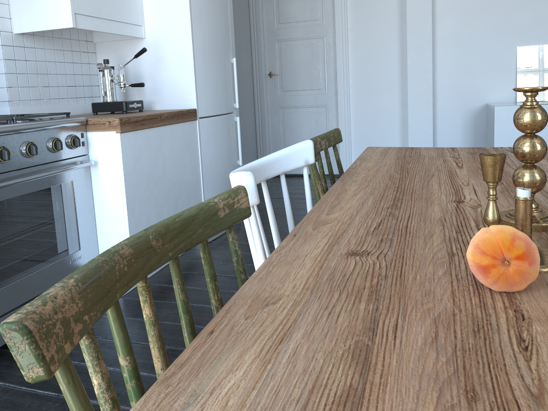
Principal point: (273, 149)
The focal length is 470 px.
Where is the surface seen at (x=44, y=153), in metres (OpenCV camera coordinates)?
(-0.98, 0.02, 2.00)

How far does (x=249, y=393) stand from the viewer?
410mm

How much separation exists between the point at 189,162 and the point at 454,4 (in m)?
3.09

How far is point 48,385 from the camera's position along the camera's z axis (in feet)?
5.34

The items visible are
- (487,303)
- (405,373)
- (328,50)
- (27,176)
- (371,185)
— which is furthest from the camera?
(328,50)

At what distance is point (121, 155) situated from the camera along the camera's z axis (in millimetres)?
2214

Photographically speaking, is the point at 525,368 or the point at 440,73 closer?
the point at 525,368

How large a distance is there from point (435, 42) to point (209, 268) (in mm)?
4373

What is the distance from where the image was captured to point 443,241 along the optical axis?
78 centimetres

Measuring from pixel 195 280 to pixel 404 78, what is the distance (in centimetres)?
311

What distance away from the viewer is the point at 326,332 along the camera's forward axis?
506 millimetres

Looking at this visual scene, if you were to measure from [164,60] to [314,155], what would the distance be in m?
2.00

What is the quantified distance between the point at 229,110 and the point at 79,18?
1231 mm

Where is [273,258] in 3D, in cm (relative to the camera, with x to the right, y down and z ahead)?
(0, 17, 73)

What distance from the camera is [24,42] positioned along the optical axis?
2.54m

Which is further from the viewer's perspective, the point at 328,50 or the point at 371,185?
the point at 328,50

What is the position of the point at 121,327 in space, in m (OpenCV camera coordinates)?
(-0.16, 0.19, 0.50)

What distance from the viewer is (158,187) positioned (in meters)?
2.51

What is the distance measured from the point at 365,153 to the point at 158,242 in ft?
4.17

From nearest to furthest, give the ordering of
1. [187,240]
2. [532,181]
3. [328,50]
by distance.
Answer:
1. [187,240]
2. [532,181]
3. [328,50]

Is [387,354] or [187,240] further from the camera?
[187,240]

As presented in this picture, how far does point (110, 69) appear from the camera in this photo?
9.05 feet

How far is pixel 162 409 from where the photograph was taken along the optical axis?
0.39 m
